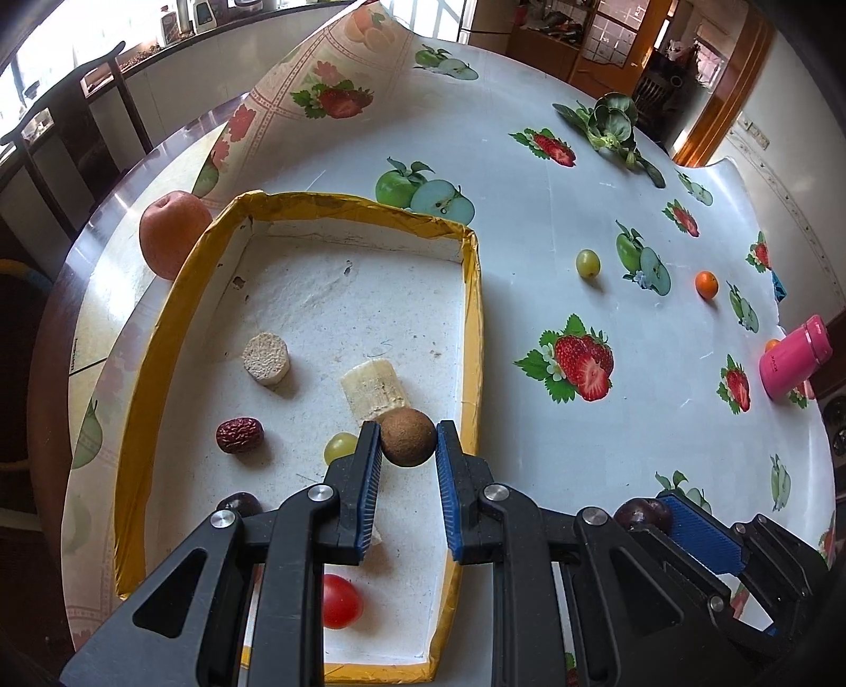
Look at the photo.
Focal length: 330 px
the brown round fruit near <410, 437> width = 2.0 cm
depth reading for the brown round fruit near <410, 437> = 11.0 cm
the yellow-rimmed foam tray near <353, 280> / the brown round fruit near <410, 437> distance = 15.3 cm
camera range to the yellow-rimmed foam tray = 23.4 cm
